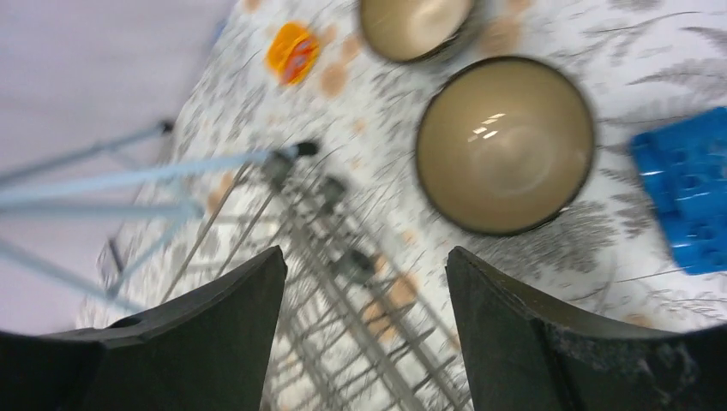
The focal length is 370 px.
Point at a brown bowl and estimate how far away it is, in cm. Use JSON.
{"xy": [506, 149], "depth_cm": 30.0}
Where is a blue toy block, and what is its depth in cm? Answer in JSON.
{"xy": [680, 150], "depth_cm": 21.6}
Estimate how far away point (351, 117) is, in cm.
40.4
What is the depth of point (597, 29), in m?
0.27
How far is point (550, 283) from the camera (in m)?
0.29
